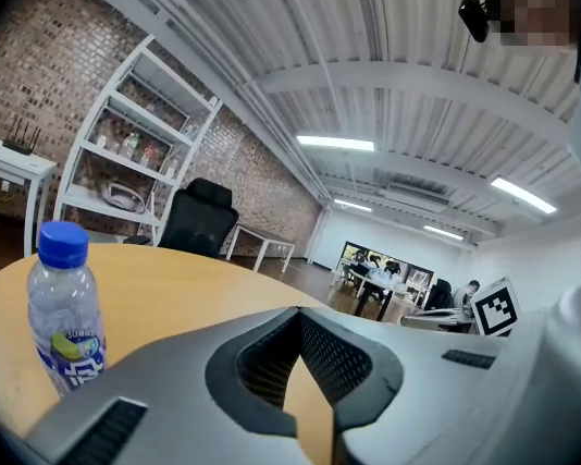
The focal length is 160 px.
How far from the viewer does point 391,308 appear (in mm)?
3495

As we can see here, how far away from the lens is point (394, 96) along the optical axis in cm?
139.2

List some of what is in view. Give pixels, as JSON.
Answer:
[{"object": "bottle", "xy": [64, 308]}]

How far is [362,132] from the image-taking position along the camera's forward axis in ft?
7.604

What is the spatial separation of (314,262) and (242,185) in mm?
3725

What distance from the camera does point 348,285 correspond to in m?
4.617

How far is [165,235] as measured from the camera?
102.1 cm

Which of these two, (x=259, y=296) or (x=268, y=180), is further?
(x=268, y=180)

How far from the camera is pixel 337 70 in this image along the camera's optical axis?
1297 millimetres

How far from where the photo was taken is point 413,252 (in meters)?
4.405

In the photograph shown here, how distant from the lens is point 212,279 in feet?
1.909

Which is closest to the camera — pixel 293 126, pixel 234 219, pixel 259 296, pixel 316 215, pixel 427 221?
pixel 259 296

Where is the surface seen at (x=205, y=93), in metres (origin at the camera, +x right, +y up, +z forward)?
(-1.220, 1.903, 1.711)

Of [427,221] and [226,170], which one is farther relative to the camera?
[427,221]

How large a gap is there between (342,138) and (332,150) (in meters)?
1.312

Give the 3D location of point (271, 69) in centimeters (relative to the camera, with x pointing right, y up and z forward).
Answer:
(-30.3, 227.5, 169.5)

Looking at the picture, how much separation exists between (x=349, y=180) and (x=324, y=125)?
2.206 metres

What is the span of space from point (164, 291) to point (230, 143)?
262.7cm
